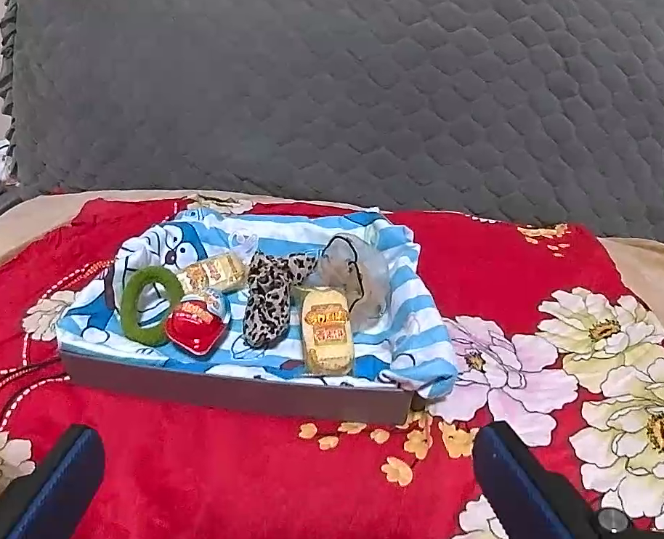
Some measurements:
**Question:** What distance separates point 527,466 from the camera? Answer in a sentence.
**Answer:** The depth of point 527,466 is 8.6 centimetres.

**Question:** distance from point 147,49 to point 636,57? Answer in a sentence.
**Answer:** The straight-line distance between point 147,49 and point 636,57 is 87.3 centimetres.

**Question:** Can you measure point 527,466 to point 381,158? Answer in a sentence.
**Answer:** The distance of point 527,466 from point 381,158 is about 67.3 centimetres.

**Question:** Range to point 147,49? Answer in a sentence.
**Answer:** Relative to the camera, point 147,49 sits at a depth of 67.6 centimetres.

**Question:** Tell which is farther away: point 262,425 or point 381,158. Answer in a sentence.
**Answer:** Comparing how far point 262,425 and point 381,158 are from the camera, the farther is point 381,158.

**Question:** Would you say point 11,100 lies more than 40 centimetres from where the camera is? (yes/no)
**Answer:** yes

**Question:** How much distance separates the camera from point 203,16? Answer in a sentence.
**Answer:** The camera is separated from point 203,16 by 65.3 centimetres.

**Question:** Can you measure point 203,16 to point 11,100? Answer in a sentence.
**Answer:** The segment joining point 203,16 and point 11,100 has a length of 48.2 centimetres.

